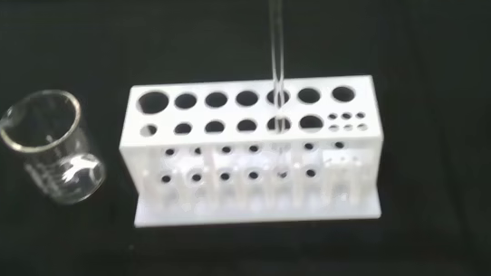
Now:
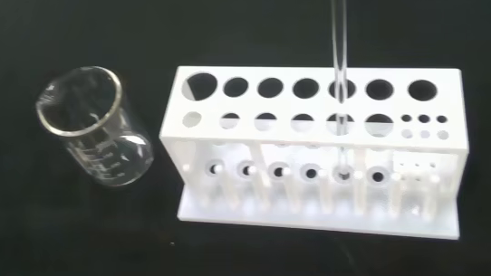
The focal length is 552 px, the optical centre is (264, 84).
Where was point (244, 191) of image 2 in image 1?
[196, 194]
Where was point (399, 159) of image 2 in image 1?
[328, 155]
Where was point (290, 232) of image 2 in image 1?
[239, 226]
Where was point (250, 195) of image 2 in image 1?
[201, 198]
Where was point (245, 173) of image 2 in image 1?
[196, 178]
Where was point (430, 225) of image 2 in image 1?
[357, 207]
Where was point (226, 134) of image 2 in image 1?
[181, 140]
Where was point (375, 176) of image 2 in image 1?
[309, 172]
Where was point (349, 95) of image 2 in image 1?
[285, 101]
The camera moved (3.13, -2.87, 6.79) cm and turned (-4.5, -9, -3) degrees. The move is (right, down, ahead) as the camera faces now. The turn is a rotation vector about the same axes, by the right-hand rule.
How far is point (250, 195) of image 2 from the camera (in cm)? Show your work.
Same point in image 1: (201, 198)
Lens distortion: small
Without the rotation = (201, 198) rotated by (4.5, 9, 3) degrees = (284, 152)
Shift in y = 152 − 195 = -43 px
Pixels from centre = 152 − 84 = 68 px
Depth = (focal length × move down − pixels from centre × move ahead) / shift = (552 × (-2.87) − 68 × 6.79) / (-43) = (-1584.24 − 461.72) / (-43) = -2045.96 / (-43) = 47.6 cm
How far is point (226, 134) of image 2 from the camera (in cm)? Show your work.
Same point in image 1: (181, 140)
Lens distortion: small
Without the rotation = (181, 140) rotated by (4.5, 9, 3) degrees = (267, 94)
Shift in x = 267 − 226 = 41 px
Pixels from centre = 267 − 264 = 3 px
Depth = (focal length × move right − pixels from centre × move ahead) / shift = (552 × 3.13 − 3 × 6.79) / 41 = (1727.76 − 20.37) / 41 = 1707.39 / 41 = 41.6 cm
